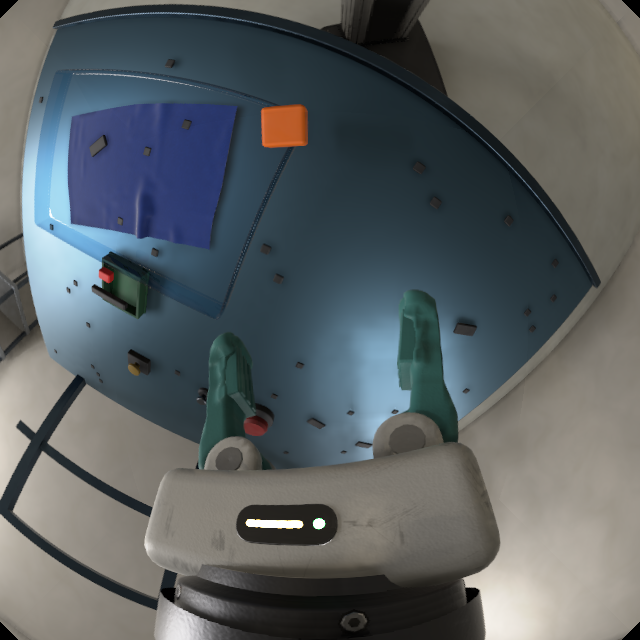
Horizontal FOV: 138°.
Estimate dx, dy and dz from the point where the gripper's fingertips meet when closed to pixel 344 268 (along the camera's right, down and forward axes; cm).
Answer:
(4.5, -10.0, 36.0)

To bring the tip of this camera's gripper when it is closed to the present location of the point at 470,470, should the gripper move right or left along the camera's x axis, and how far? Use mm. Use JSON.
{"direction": "right", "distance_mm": 26}

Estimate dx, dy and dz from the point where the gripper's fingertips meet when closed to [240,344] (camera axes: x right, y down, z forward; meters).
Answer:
(-0.037, 0.007, -0.004)

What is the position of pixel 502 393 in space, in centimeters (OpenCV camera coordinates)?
(161.3, 65.0, 189.8)

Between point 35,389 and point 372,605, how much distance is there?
2.14m

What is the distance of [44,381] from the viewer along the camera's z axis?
104.9cm

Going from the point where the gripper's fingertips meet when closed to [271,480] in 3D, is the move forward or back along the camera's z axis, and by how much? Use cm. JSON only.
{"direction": "back", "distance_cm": 7.8}

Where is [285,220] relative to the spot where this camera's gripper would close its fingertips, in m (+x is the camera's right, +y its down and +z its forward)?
(-0.060, -0.178, 0.314)

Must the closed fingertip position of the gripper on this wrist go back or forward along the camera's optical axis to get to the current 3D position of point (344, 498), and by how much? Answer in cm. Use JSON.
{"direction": "back", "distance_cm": 8.4}

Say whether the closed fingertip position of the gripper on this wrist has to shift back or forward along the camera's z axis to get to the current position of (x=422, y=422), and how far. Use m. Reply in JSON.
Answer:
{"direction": "back", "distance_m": 0.061}

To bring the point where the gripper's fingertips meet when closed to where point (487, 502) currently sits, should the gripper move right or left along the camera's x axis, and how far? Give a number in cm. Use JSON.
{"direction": "right", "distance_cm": 2.8}

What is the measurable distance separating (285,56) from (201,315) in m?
0.55

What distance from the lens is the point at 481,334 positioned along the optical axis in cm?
54.7

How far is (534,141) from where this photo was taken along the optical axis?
84.1cm

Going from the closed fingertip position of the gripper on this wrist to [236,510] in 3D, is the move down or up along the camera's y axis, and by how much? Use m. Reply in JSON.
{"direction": "down", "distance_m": 0.032}

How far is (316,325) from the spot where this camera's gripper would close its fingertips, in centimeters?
43.8

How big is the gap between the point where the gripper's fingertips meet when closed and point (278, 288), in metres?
0.41

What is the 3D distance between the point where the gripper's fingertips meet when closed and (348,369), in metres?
0.52

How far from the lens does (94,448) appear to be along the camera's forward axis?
1.03m

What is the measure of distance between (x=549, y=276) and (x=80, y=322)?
132.5 centimetres
